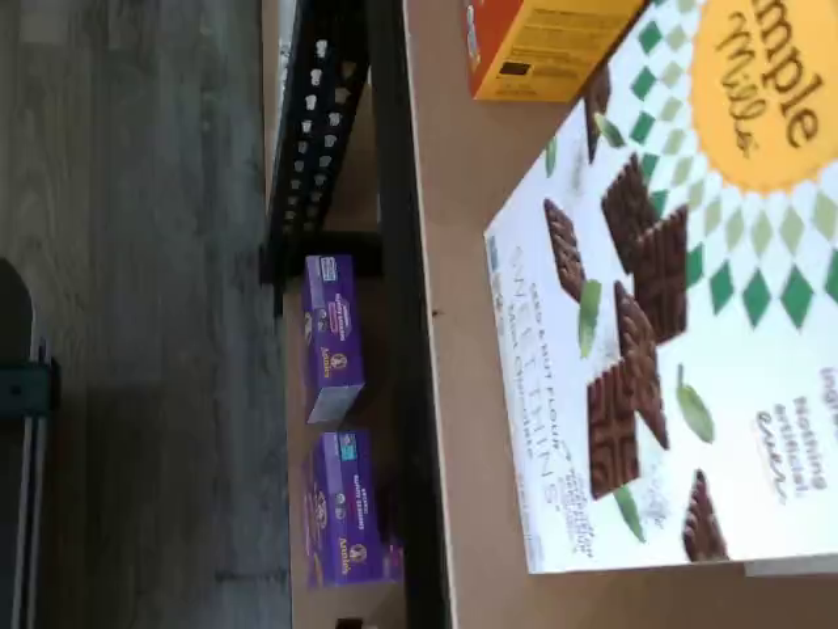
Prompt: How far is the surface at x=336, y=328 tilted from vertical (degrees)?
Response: 85

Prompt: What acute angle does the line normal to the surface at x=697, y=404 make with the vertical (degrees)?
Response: 89

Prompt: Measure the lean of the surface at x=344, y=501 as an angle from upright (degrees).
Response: 89

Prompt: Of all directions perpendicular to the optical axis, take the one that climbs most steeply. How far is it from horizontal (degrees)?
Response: 23

